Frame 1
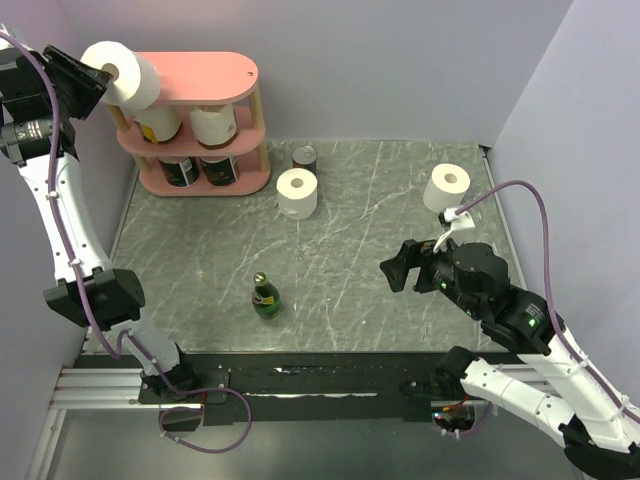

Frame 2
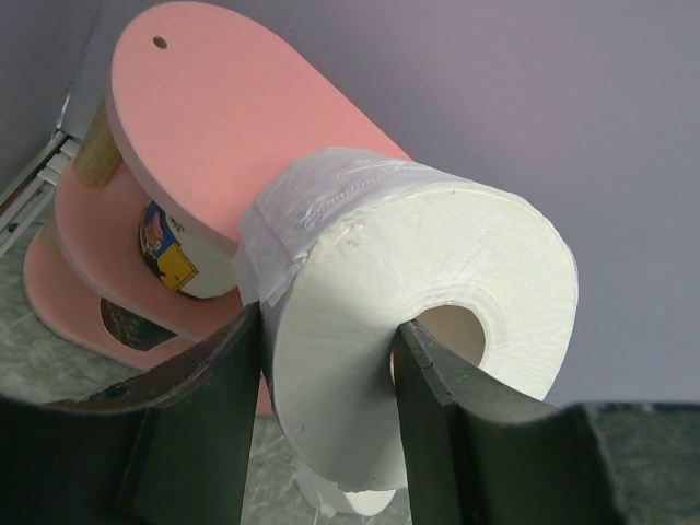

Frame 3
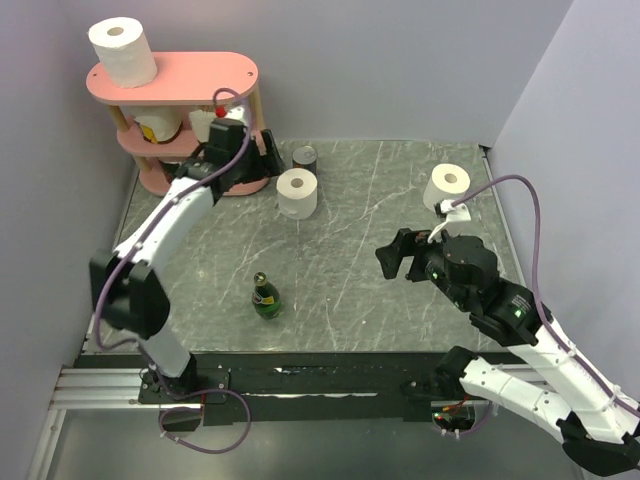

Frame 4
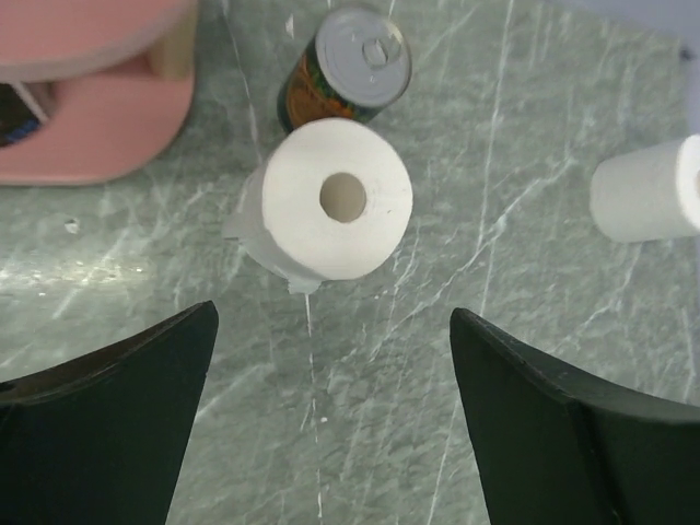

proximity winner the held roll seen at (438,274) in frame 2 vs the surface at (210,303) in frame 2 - the held roll seen at (438,274) in frame 2
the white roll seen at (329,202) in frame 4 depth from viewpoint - 29.7 centimeters
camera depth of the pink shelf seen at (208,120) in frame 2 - 25.2 centimeters
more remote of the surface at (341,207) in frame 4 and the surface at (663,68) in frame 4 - the surface at (663,68) in frame 4
